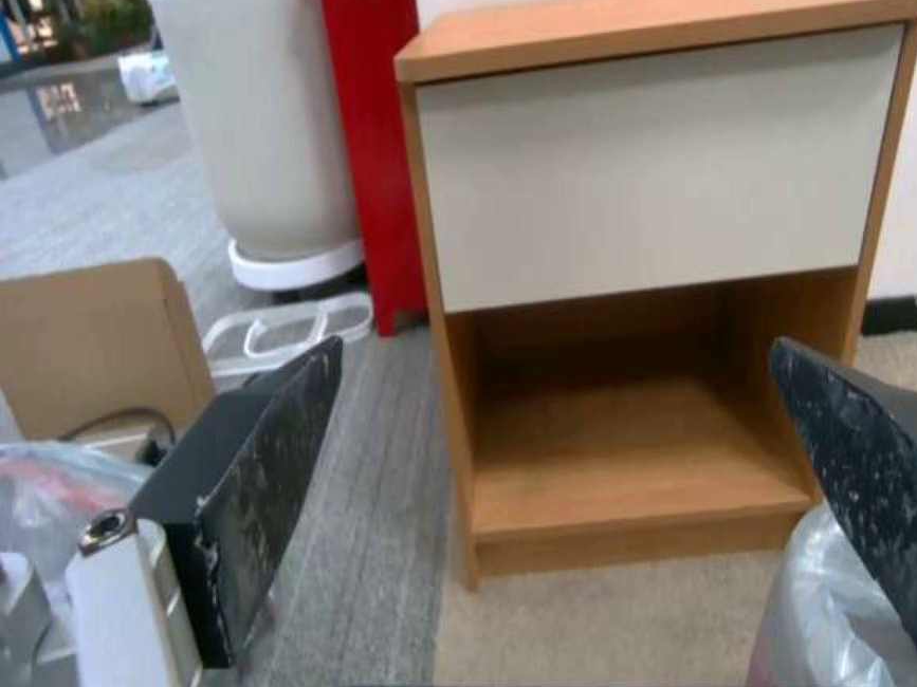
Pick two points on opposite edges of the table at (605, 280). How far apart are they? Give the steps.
Real size ≈ 38.4 cm
Edge pixels: (429, 303), (877, 247)
Size in the image = sqrt((877 - 429)^2 + (303 - 247)^2) = 451 px
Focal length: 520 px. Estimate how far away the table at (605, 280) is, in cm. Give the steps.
Distance = focal length * real size / size in the image = 520 * 38.4 / 451 = 44.3 cm
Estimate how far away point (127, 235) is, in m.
1.586
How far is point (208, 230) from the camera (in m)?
1.549
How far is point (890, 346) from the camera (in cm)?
87.0
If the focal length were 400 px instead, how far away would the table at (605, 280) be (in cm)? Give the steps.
Distance = focal length * real size / size in the image = 400 * 38.4 / 451 = 34.1 cm
